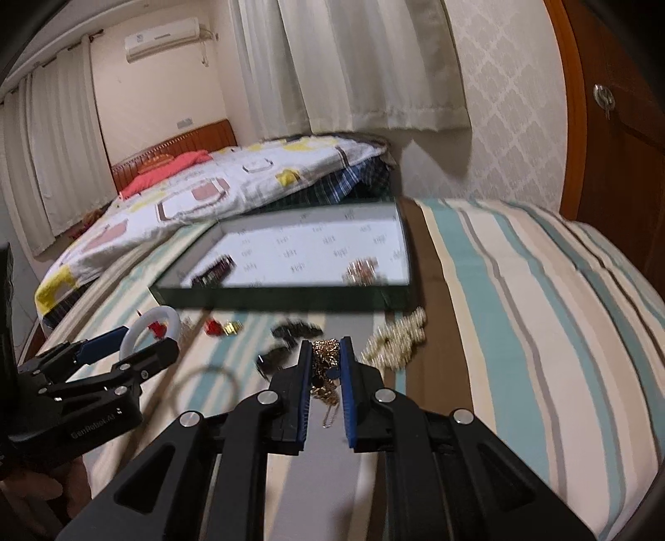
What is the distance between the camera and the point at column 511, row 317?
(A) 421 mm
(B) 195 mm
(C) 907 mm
B
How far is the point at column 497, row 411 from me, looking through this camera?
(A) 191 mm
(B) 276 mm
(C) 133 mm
C
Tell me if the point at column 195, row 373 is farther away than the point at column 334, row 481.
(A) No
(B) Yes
B
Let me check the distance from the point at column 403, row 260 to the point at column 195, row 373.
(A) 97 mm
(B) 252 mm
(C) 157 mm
B
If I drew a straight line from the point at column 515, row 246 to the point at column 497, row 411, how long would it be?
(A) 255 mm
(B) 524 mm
A
